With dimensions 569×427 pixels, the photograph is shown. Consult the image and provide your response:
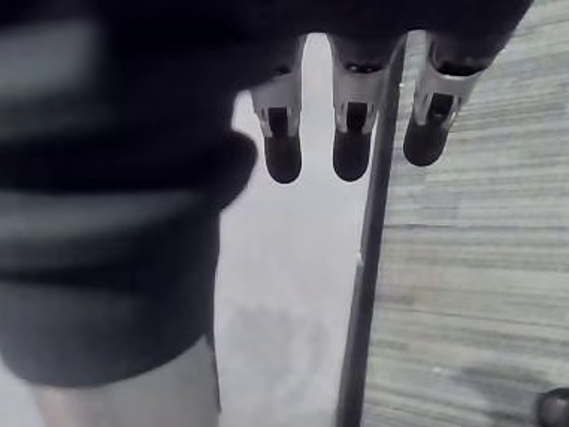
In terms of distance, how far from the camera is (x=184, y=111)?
0.05 meters

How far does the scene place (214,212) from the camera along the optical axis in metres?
0.06

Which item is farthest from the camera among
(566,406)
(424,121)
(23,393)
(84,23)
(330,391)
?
(330,391)

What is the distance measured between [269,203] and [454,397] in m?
0.37

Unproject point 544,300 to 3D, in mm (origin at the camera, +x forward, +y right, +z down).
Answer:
(559, 337, 112)

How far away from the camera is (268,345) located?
1.705 ft

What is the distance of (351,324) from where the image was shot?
26.73 inches

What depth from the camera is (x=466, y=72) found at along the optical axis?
0.12 meters

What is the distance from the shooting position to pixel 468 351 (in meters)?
0.59

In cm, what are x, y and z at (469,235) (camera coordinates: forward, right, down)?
(64.7, 27.0, 3.1)

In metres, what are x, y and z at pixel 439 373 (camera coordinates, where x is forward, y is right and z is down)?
(0.604, 0.220, 0.226)

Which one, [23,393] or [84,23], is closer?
[84,23]

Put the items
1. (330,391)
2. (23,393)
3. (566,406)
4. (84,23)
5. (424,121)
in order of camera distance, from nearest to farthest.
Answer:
1. (84,23)
2. (424,121)
3. (23,393)
4. (566,406)
5. (330,391)

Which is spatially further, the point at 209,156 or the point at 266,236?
the point at 266,236

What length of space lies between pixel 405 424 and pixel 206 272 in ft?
2.11

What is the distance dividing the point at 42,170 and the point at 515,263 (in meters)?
0.65

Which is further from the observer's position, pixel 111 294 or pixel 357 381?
pixel 357 381

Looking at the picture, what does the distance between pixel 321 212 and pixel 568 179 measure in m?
0.33

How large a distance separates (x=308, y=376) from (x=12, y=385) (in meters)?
0.36

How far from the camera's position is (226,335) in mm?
466

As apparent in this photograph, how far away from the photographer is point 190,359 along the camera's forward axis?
0.07m

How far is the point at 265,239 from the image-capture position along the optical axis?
529 mm

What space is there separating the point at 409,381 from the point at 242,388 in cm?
27.8
